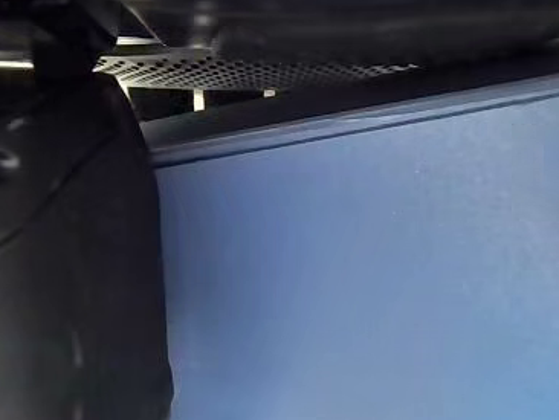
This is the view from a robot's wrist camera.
Let me know the depth of point (431, 109). 3.0 inches
What's the front-to-back distance from point (348, 190) to point (495, 367), relative to the camera? 1.3 inches
camera to point (58, 321) distance pls 2.0 inches
what is distance of point (503, 274) to the camera 3.1 inches
How far back from the lens is point (75, 281)? 2.1 inches
